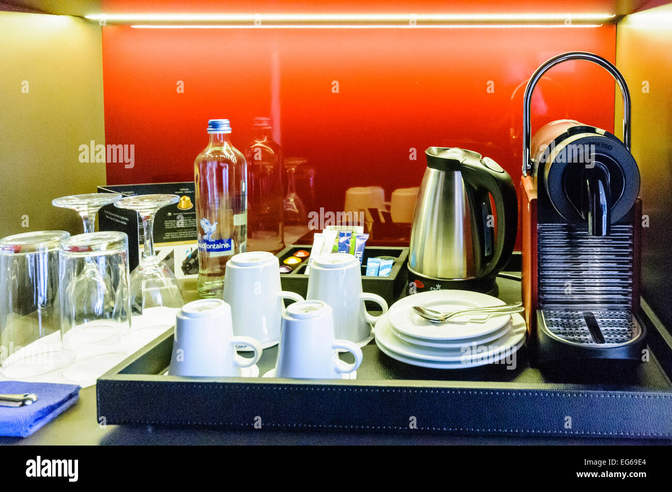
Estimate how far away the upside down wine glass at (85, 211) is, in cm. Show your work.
Edge pixels: (53, 199), (119, 198)
True size parallel to the image plane ~ 11.4 cm
Size in the image = sqrt((119 - 53)**2 + (199 - 198)**2) = 66 px
Focal length ~ 590 px
Depth = focal length * true size / size in the image = 590 * 11.4 / 66 = 101.9 cm
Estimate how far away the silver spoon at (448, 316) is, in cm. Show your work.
Edge pixels: (416, 313), (523, 309)
True size parallel to the image plane ~ 16.4 cm
Size in the image = sqrt((523 - 416)**2 + (313 - 309)**2) = 107 px
Depth = focal length * true size / size in the image = 590 * 16.4 / 107 = 90.4 cm
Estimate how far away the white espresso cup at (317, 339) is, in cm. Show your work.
Edge pixels: (278, 353), (362, 353)
True size parallel to the image plane ~ 10.8 cm
Size in the image = 362 - 278 = 84 px
Depth = focal length * true size / size in the image = 590 * 10.8 / 84 = 75.9 cm
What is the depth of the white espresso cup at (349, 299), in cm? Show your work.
Edge pixels: (316, 256), (371, 340)
True size parallel to the image plane ~ 16.0 cm
Size in the image = sqrt((371 - 316)**2 + (340 - 256)**2) = 100 px
Depth = focal length * true size / size in the image = 590 * 16.0 / 100 = 94.4 cm
